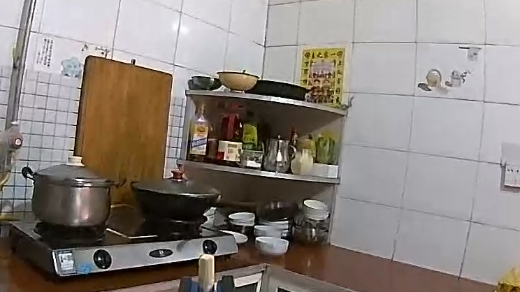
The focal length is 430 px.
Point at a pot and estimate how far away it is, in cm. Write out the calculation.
Position in the image: (71, 195)
Opposite edges: (65, 163), (79, 227)
Span in pixels = sqrt((79 - 65)**2 + (227 - 163)**2) = 66 px
Physical span ~ 18.8 cm
Depth = focal length * physical span / span in pixels = 430 * 18.8 / 66 = 122.5 cm
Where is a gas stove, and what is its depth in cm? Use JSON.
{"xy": [133, 242], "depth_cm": 126.4}
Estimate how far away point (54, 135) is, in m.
1.509
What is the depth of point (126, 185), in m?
1.710
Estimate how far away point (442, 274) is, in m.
1.555
